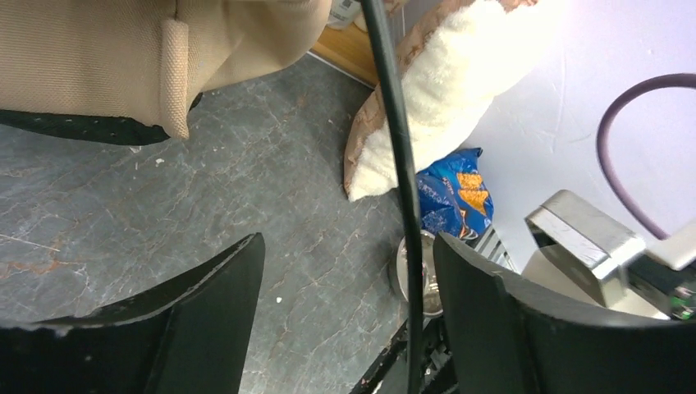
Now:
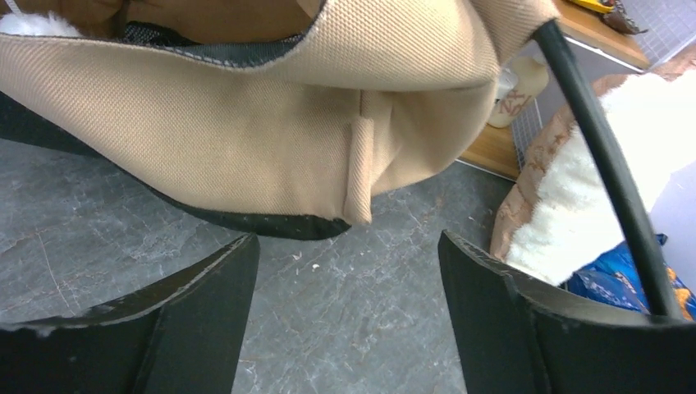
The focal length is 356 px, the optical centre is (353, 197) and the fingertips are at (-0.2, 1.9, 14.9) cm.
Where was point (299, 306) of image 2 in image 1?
[140, 204]
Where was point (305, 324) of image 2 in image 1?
[148, 222]
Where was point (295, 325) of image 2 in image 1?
[135, 223]
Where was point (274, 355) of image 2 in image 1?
[110, 255]
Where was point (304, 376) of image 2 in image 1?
[148, 273]
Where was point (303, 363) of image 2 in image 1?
[146, 261]
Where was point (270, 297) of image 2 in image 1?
[101, 194]
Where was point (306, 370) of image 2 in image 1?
[151, 268]
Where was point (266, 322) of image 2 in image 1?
[97, 221]
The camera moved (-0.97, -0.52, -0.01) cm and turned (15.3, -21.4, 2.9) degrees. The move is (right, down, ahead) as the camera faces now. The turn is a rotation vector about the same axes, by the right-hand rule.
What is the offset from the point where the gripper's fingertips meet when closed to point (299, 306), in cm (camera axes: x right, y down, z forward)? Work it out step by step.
Same point in image 1: (140, 204)
Lens distortion: small
With the camera's turn undone = (140, 204) rotated by (-15.3, 21.4, -2.9) degrees = (292, 302)
Parallax in x = 292 − 299 = -7 px, too small to triangulate
Estimated depth ≈ 39.1 cm
Right of the camera = (x − centre x) × depth ÷ focal length = (299 − 353) × 39.1 ÷ 356 = -5.9 cm
Down from the camera = (y − centre y) × depth ÷ focal length = (306 − 197) × 39.1 ÷ 356 = 12.0 cm
From the fingertips = (right, down, depth) − fingertips = (-5.9, 12.0, 39.1) − (-0.2, 1.9, 14.9) = (-5.7, 10.1, 24.2) cm
Is that point where the fingertips would close? no
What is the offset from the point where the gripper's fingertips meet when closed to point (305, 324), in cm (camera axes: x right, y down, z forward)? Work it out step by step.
Same point in image 1: (148, 222)
Lens distortion: small
With the camera's turn undone = (148, 222) rotated by (-15.3, 21.4, -2.9) degrees = (297, 320)
Parallax in x = 297 − 305 = -8 px, too small to triangulate
Estimated depth ≈ 38.3 cm
Right of the camera = (x − centre x) × depth ÷ focal length = (305 − 353) × 38.3 ÷ 356 = -5.2 cm
Down from the camera = (y − centre y) × depth ÷ focal length = (324 − 197) × 38.3 ÷ 356 = 13.7 cm
From the fingertips = (right, down, depth) − fingertips = (-5.2, 13.7, 38.3) − (-0.2, 1.9, 14.9) = (-5.0, 11.8, 23.4) cm
Is that point where the fingertips would close? no
